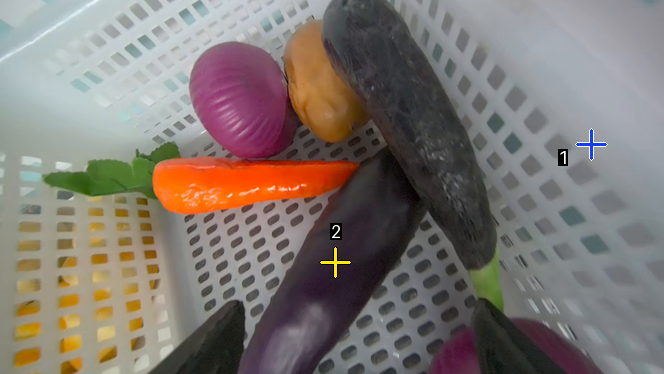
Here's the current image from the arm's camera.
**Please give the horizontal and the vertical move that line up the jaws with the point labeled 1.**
7.1 centimetres to the right, then 6.0 centimetres up

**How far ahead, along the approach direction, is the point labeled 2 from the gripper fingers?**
about 3.5 centimetres

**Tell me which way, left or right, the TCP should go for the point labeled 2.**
left

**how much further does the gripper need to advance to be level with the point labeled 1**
about 1.0 centimetres

